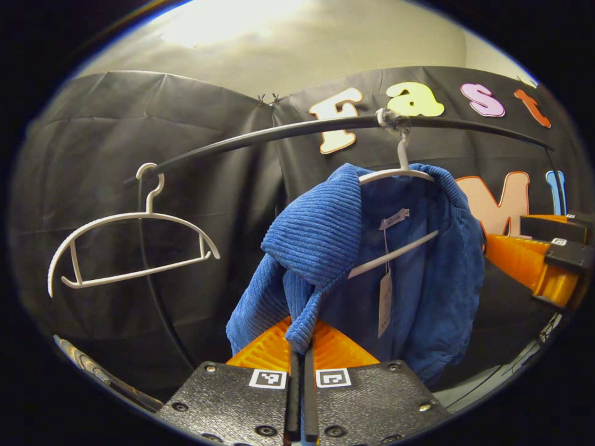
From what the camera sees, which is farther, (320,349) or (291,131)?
(291,131)

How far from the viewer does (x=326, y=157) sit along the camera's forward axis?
78.0 cm

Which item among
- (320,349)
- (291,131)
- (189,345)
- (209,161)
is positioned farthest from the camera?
(209,161)

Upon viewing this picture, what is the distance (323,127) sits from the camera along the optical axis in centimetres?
19.4

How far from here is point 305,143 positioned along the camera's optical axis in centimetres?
85.6

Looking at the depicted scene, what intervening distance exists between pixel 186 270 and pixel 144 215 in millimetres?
387

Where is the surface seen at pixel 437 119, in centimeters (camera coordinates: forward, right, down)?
(16.7, 17.2, -14.8)

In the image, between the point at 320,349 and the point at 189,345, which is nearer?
the point at 320,349

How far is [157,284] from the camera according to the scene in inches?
9.36

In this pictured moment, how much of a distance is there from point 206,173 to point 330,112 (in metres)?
0.597

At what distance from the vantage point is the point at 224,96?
0.728 meters

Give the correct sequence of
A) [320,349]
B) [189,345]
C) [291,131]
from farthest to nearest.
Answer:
1. [189,345]
2. [291,131]
3. [320,349]

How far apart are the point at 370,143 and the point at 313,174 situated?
0.286 meters

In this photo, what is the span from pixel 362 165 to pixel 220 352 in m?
0.953

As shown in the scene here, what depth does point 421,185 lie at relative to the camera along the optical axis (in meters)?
0.191

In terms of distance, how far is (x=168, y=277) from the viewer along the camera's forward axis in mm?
486

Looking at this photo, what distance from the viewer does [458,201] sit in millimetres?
168

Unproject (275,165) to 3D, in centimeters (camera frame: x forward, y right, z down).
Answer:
(89.6, -10.5, -30.7)

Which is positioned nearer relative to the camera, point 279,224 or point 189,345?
point 279,224

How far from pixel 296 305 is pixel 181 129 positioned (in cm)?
76.2

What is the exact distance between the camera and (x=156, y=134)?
0.476 meters

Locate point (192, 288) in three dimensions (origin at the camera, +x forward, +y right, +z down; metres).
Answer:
(0.539, -0.338, 0.235)

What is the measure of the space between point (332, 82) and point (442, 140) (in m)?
0.656
